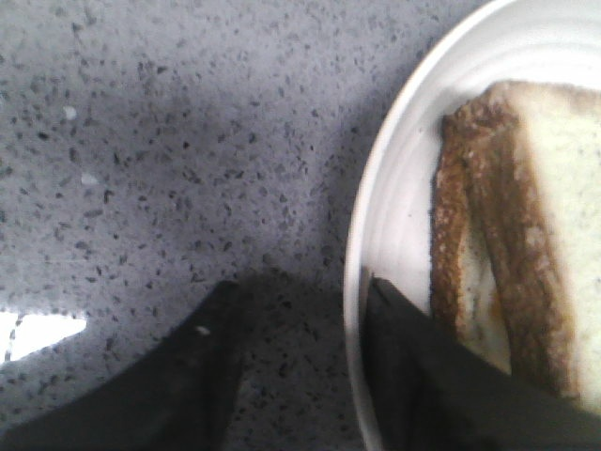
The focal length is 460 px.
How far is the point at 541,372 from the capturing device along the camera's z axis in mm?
107

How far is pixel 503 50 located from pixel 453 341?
0.339ft

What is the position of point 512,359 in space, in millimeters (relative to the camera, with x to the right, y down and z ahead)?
(53, 39, 117)

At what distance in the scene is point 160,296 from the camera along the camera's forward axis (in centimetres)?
11.8

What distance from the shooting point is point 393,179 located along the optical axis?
134mm

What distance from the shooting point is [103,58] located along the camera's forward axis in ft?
0.391

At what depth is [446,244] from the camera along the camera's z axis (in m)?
0.135

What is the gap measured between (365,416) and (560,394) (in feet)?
0.142

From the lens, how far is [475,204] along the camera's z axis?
12.7 cm

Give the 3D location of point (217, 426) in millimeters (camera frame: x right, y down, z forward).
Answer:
(-16, 43, 90)

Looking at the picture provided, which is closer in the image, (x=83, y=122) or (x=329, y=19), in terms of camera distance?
(x=83, y=122)

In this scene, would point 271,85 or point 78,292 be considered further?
point 271,85

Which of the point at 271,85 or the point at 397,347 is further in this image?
the point at 271,85

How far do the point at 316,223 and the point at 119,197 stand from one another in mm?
54

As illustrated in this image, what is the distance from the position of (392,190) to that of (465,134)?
0.026 meters

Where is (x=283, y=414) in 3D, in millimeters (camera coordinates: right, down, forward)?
(-5, 57, 126)

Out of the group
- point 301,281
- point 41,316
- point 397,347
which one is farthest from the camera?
point 301,281

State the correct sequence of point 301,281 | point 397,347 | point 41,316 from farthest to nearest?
1. point 301,281
2. point 41,316
3. point 397,347

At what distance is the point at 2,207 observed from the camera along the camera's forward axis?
0.358ft

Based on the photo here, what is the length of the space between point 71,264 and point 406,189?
0.305 feet

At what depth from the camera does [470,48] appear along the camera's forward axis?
136mm

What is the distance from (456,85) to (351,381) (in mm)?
93

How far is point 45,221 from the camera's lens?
112 mm
